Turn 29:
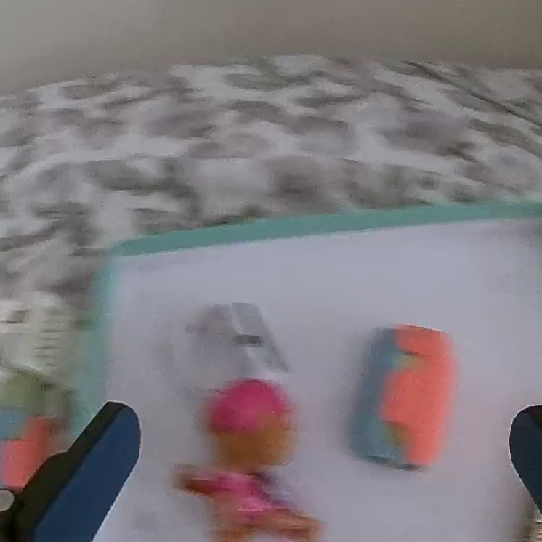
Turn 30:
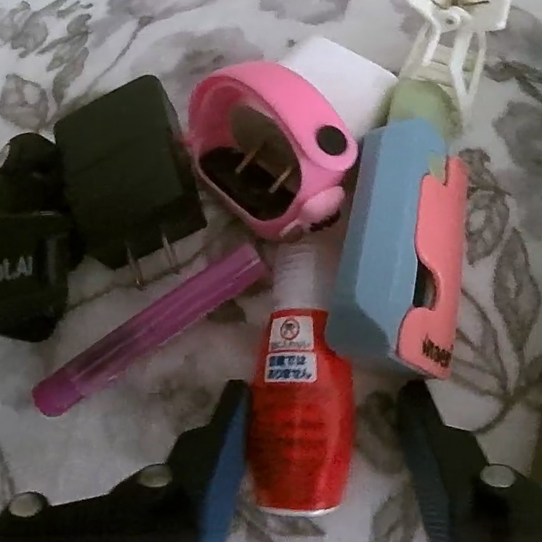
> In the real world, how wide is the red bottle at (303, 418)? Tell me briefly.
Close to 25 mm.
